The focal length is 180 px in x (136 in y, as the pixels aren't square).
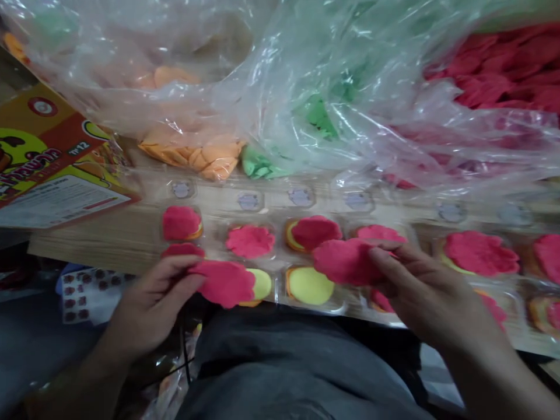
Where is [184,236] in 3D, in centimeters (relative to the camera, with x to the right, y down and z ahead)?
(-14.4, 5.5, 25.2)

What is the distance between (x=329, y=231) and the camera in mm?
291

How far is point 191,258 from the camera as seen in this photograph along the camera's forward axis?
5.82 inches

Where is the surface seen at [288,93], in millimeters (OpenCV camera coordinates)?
(8, -177, 222)

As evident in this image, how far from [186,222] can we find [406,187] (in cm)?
35.9

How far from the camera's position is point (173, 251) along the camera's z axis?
231mm

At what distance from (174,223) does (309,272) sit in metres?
0.22

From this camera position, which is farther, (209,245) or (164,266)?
(209,245)

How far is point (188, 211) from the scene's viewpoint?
25.8cm

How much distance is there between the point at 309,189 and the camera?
0.34 m

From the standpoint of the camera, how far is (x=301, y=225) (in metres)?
0.28

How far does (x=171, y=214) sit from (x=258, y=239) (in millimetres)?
144

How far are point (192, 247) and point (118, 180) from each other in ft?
0.55

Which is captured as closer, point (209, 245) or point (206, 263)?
point (206, 263)

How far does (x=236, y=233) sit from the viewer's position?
0.27m

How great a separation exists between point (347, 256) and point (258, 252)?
0.350ft

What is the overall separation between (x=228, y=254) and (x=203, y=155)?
0.21 metres

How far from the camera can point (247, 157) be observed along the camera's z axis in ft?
0.99

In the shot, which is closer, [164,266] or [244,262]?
[164,266]

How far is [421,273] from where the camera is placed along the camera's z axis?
0.21 m

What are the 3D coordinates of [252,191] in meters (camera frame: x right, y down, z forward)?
(-0.048, -0.042, 0.318)
